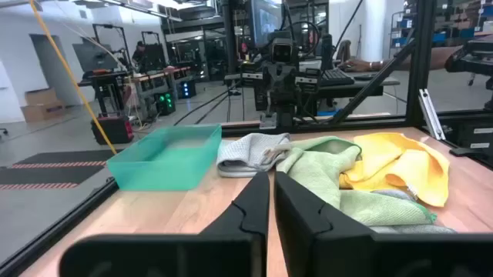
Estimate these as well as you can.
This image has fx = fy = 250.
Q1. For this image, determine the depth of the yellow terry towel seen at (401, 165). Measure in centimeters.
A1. It's about 43.2 centimetres away.

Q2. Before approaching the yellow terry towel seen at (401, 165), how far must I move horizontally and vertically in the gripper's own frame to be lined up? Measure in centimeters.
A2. It's 25.6 centimetres right and 13.1 centimetres down.

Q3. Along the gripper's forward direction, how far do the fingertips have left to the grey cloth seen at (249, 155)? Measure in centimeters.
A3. Looks like 41.8 centimetres.

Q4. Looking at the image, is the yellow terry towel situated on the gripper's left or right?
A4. Right, no doubt.

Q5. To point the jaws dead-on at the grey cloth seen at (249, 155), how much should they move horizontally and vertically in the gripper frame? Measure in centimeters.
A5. You'd move 1.0 centimetres left and 16.5 centimetres down.

